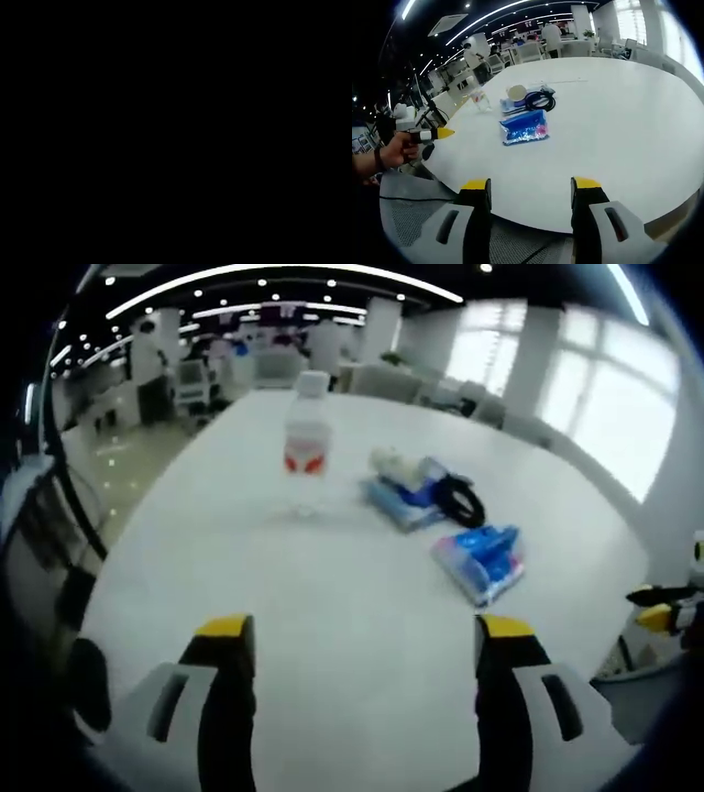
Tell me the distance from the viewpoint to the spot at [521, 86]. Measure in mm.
Approx. 426 mm.
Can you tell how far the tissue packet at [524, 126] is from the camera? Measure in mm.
Approx. 330 mm.
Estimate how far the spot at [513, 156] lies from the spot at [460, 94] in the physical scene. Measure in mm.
Approx. 4723 mm.
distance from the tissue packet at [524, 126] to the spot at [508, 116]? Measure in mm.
Approx. 121 mm.
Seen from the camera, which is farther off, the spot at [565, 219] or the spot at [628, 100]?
The spot at [628, 100].
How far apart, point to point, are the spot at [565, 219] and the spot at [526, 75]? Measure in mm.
Approx. 752 mm.
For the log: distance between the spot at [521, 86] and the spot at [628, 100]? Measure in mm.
Approx. 426 mm.
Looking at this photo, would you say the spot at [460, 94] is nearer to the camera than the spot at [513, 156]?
No.
